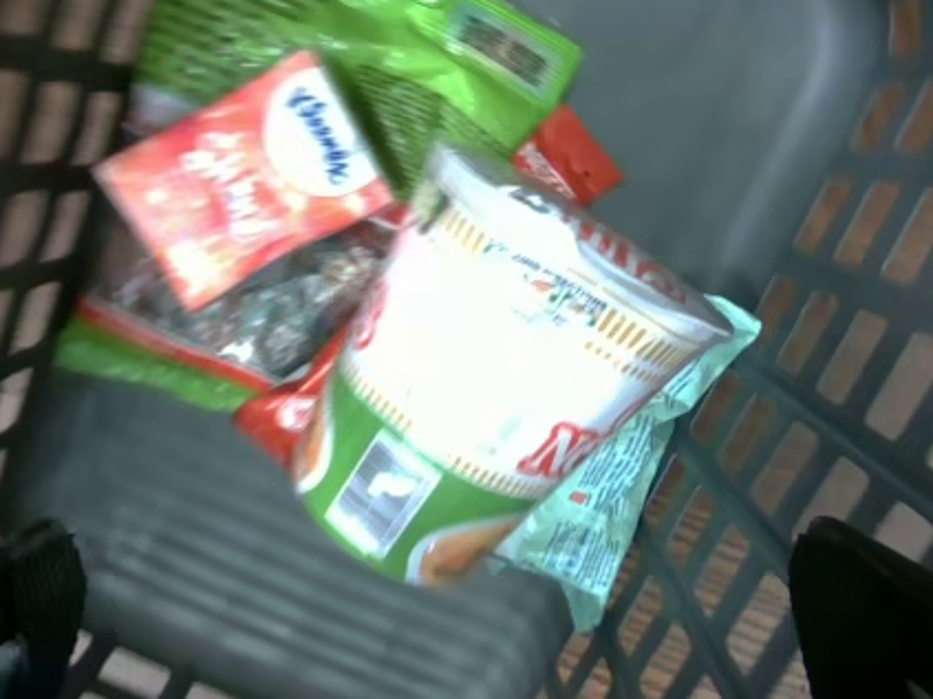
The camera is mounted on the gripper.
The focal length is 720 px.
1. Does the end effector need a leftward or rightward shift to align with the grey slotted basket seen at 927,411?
right
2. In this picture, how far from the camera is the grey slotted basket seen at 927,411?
17 cm
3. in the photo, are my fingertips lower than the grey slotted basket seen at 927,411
yes
